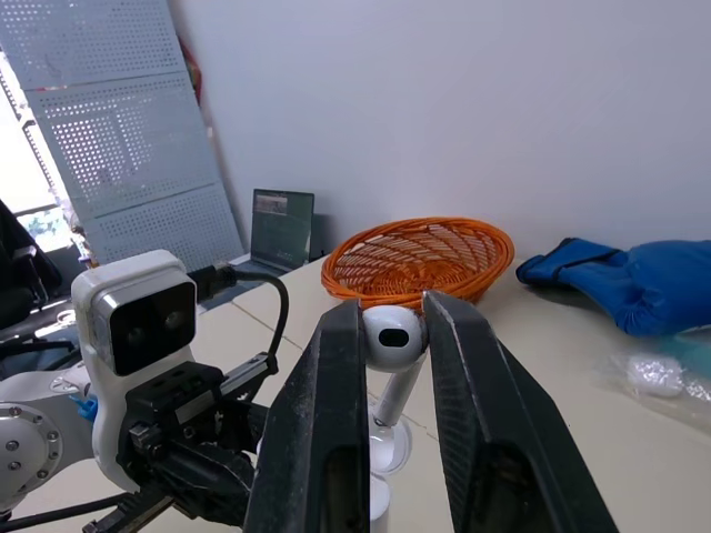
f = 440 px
farther from camera (the surface at (624, 398) vs the surface at (531, 140)):
the surface at (531, 140)
the surface at (639, 313) observed depth:
42.6 cm
the surface at (671, 317) camera depth:
40.0 cm
